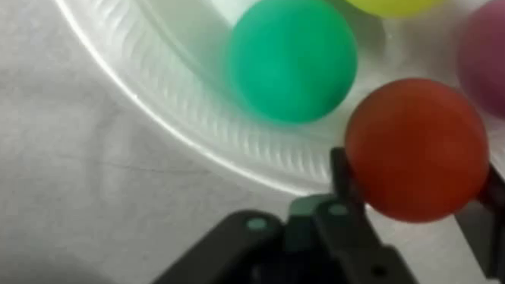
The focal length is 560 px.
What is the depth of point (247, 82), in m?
0.17
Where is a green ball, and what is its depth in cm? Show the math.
Pixel: (292, 55)
Opposite edges: (227, 57), (356, 57)
Size in pixels = 356 − 227 = 129 px
Real size ≈ 3.9 cm
Distance from the camera = focal length × real size / size in pixels = 560 × 3.9 / 129 = 16.9 cm
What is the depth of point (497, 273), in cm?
13.7
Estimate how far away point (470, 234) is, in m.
0.15
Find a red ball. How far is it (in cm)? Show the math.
Pixel: (417, 152)
Opposite edges: (394, 81), (442, 217)
Size in pixels = √((442 − 394)² + (217 − 81)²) = 144 px
Real size ≈ 3.9 cm
Distance from the camera = focal length × real size / size in pixels = 560 × 3.9 / 144 = 15.2 cm
